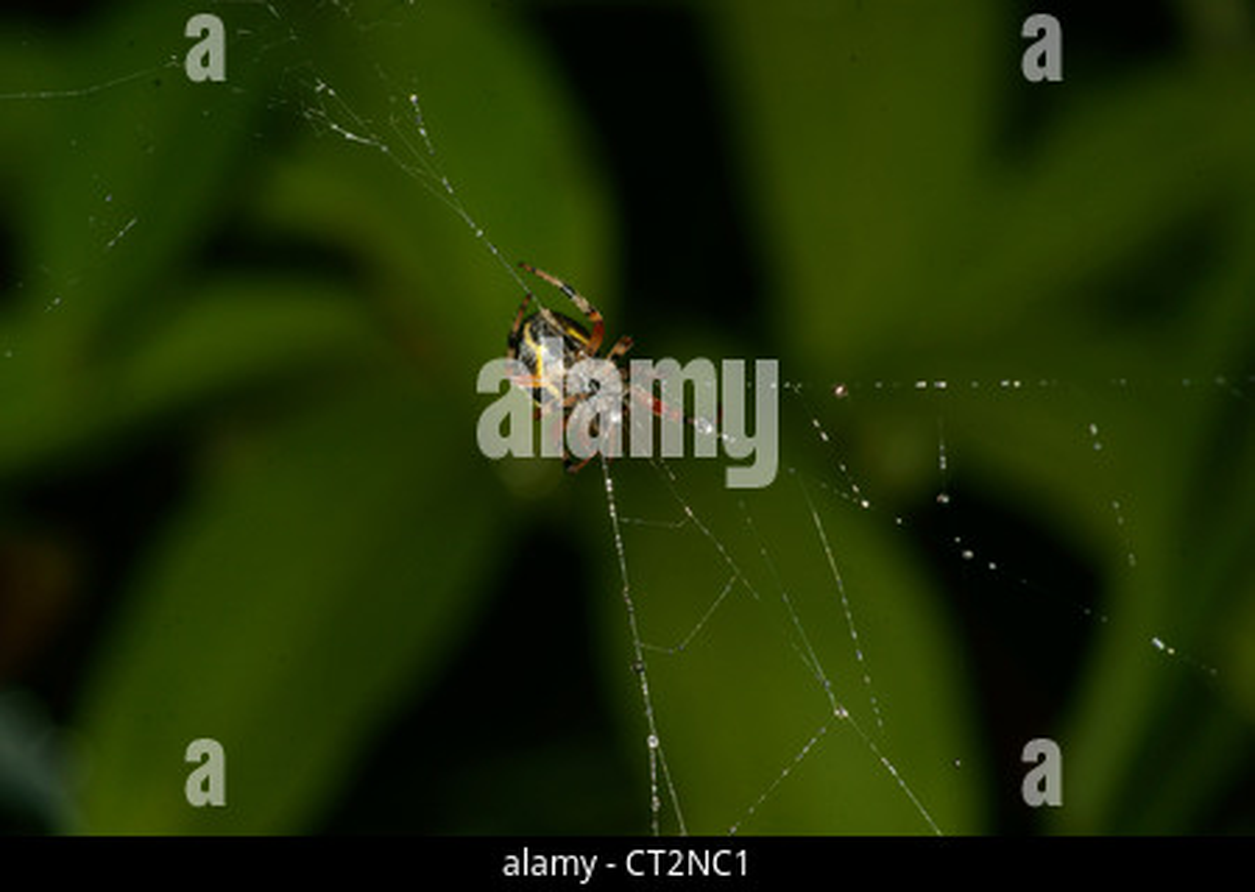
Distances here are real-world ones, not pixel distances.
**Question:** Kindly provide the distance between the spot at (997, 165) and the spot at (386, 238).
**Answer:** Around 2 inches.

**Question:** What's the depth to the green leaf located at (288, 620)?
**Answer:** Around 6 inches.

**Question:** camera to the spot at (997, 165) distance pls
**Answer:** Around 7 inches.

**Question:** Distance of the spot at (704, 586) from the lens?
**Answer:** Around 6 inches.

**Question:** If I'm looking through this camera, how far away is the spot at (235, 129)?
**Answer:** Around 6 inches.

